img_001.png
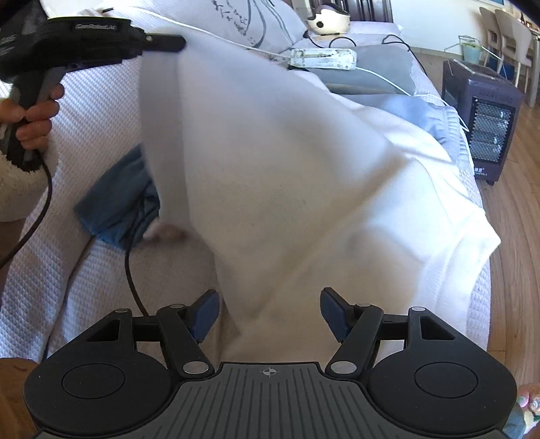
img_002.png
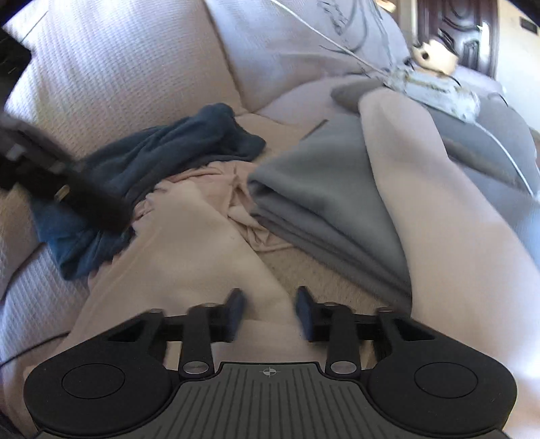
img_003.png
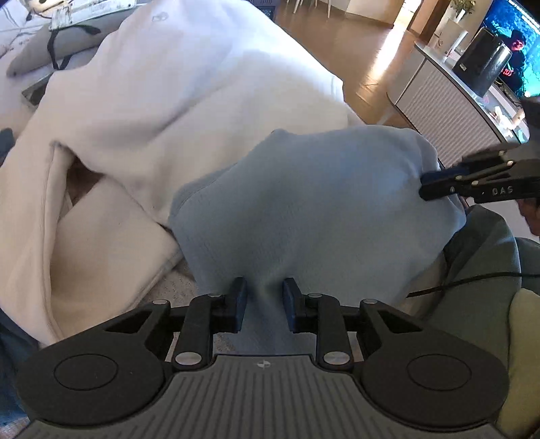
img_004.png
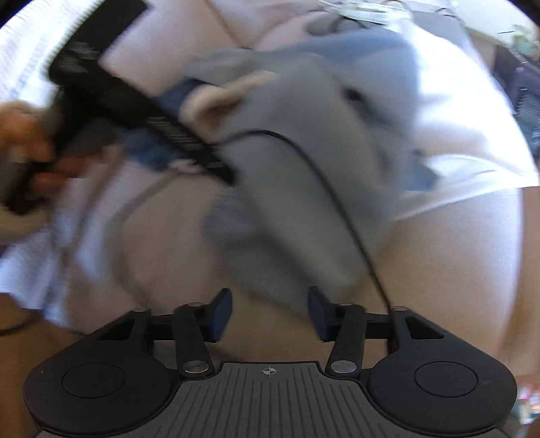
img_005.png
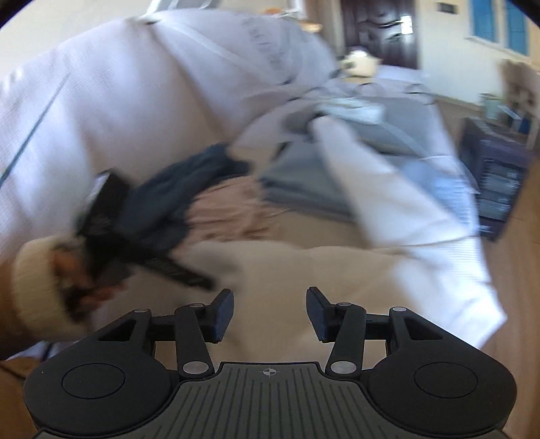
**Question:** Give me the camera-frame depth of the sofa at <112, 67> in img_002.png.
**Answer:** 25.9 centimeters.

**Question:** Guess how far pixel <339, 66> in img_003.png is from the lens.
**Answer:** 123.6 centimeters.

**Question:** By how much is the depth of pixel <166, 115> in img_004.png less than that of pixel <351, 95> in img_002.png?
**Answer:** 24.4 centimeters.

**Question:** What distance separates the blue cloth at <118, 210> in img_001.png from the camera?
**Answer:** 34.8 centimeters.

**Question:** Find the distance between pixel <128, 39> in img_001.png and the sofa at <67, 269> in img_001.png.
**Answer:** 35.0 centimeters.

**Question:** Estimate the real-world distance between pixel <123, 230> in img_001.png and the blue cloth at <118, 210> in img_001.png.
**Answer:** 3.4 centimeters.

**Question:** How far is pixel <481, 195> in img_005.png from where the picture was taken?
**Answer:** 65.5 centimeters.

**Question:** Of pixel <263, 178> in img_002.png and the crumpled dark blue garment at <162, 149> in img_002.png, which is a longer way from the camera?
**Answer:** The crumpled dark blue garment at <162, 149> in img_002.png.

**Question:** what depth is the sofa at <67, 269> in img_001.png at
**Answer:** 31.2 centimeters.

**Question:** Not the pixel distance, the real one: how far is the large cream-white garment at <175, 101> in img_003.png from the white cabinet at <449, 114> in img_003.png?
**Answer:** 77.9 centimeters.

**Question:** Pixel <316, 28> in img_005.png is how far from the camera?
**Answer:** 116.9 centimeters.

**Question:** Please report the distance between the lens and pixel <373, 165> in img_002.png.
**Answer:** 18.9 centimeters.

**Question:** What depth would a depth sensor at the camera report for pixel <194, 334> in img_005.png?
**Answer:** 7.2 centimeters.

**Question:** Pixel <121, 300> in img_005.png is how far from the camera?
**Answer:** 34.5 centimeters.

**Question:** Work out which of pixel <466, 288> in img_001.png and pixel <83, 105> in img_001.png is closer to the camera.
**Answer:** Pixel <466, 288> in img_001.png.

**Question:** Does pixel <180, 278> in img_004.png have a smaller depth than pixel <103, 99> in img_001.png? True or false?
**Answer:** True.

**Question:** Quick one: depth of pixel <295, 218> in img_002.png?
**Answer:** 18.8 centimeters.

